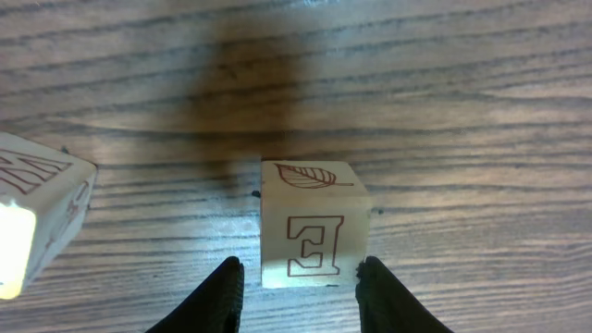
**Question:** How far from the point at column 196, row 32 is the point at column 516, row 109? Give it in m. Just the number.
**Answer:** 0.113

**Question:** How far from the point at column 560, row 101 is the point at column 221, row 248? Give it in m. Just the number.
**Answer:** 0.137

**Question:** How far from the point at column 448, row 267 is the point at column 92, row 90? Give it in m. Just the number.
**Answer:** 0.153

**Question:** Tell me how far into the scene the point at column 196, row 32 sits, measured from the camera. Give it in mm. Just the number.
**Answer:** 87

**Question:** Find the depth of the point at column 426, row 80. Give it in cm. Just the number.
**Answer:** 10.0

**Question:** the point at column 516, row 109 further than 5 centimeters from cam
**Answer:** yes

